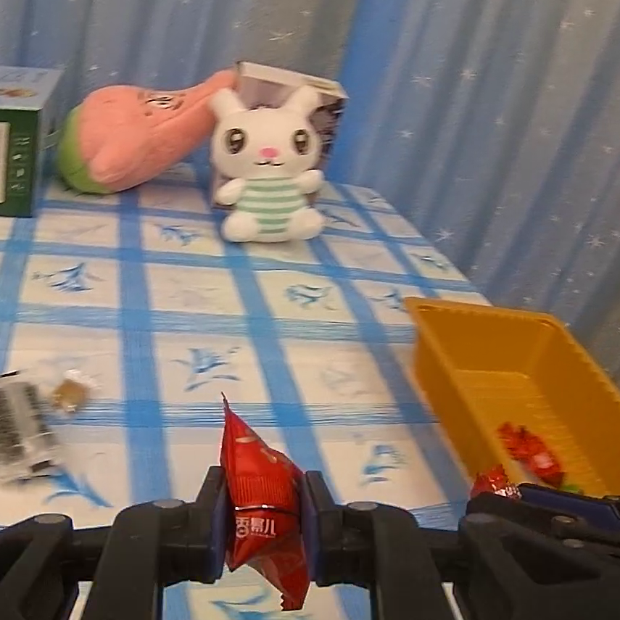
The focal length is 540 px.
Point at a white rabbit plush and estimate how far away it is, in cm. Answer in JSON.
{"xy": [268, 148], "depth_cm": 57.8}
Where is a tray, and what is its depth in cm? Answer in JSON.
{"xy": [490, 367], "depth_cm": 54.8}
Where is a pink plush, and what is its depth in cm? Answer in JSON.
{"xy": [123, 135], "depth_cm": 59.1}
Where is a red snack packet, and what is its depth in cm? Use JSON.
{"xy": [526, 449], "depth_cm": 41.3}
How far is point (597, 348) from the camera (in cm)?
120.0
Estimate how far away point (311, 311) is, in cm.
55.2
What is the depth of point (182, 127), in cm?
62.4
